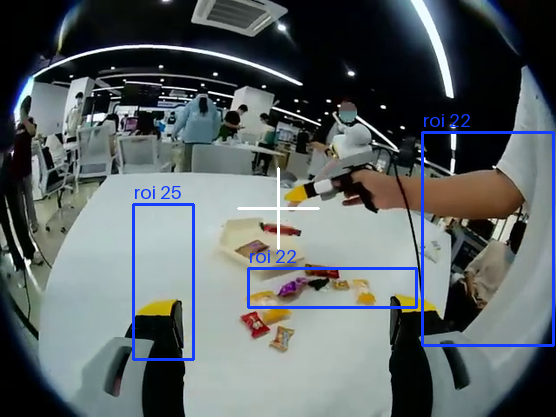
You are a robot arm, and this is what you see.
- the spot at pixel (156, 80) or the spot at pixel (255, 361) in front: The spot at pixel (255, 361)
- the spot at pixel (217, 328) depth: 226 mm
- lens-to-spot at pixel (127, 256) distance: 283 mm
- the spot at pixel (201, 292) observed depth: 283 mm
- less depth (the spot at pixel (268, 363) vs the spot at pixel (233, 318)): The spot at pixel (268, 363)
